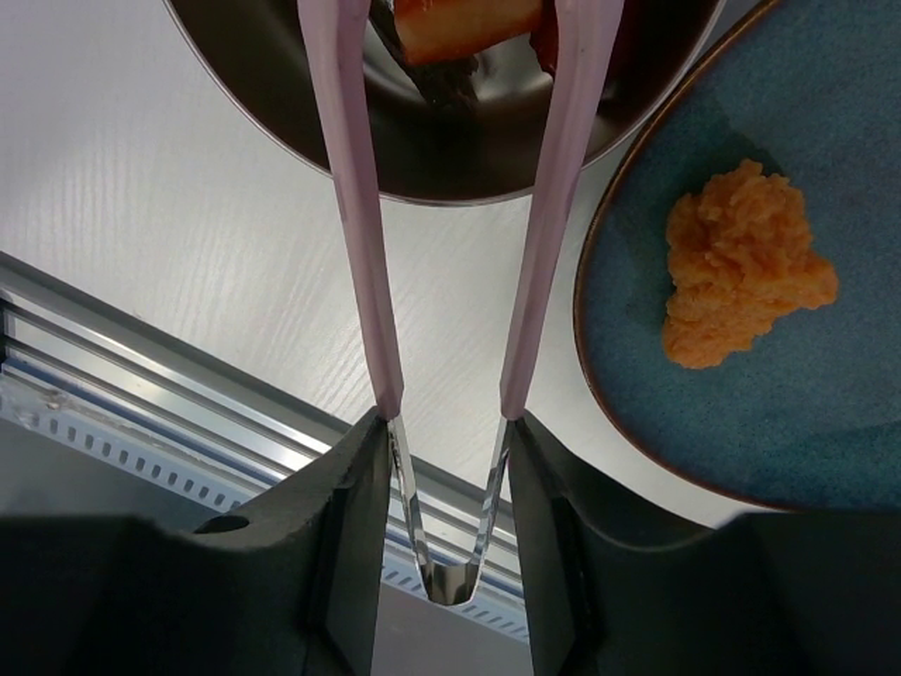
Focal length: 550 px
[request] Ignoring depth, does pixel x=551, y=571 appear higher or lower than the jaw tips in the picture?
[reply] Lower.
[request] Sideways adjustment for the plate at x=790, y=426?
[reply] 132 millimeters right.
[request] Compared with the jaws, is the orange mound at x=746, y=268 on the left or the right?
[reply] Right.
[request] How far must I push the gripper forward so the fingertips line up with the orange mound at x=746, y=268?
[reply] 19 millimeters.
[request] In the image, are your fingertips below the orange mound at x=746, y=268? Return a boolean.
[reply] True.
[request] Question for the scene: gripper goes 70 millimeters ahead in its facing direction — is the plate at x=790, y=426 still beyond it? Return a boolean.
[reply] False
